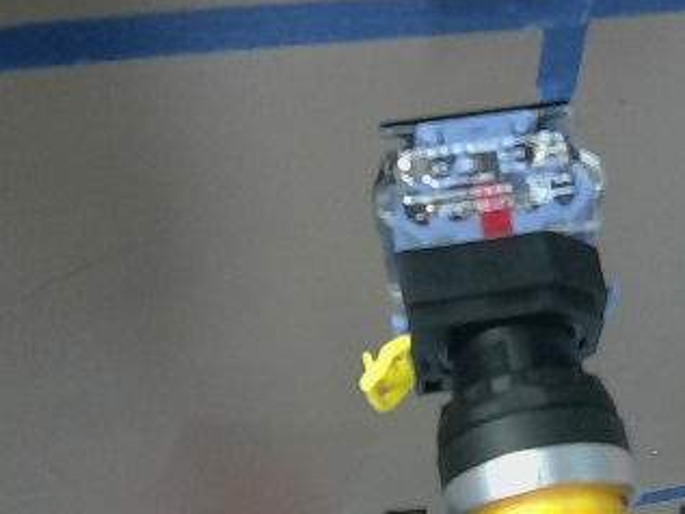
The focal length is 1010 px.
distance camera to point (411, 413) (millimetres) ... 315
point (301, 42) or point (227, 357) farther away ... point (227, 357)
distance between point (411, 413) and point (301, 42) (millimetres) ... 145
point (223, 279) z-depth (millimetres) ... 255
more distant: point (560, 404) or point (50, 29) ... point (50, 29)
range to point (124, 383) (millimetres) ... 280
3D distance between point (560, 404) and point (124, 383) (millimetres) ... 165
